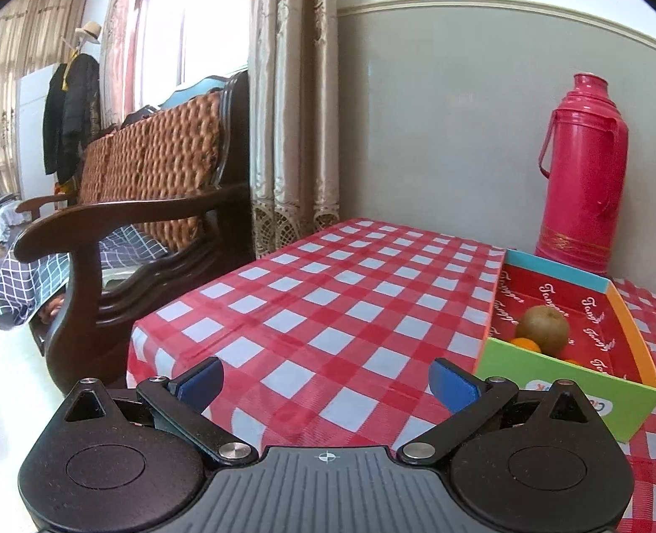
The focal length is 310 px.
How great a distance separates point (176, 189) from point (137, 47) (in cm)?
133.1

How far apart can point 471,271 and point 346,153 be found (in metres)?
0.432

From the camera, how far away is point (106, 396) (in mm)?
69

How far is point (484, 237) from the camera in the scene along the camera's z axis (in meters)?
0.597

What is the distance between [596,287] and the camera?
0.299m

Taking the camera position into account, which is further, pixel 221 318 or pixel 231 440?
pixel 221 318

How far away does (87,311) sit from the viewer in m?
0.471

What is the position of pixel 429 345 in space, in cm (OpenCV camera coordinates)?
(9.5, 7.2, 27.4)

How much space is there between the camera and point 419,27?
1.721ft

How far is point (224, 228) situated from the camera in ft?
2.448

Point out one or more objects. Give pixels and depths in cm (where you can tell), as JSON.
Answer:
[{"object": "kiwi", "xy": [542, 330], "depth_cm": 21.6}, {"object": "wooden armchair", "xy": [142, 211], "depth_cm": 52.8}, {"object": "orange", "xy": [524, 345]}]

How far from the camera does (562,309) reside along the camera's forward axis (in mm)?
330

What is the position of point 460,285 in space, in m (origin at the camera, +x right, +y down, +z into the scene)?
(0.176, 0.024, 0.392)

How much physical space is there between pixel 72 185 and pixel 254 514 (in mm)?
2359

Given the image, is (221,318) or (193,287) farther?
(193,287)

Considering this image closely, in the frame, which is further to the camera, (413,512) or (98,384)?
(98,384)

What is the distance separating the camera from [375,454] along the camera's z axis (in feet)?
0.191

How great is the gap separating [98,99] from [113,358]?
1766mm
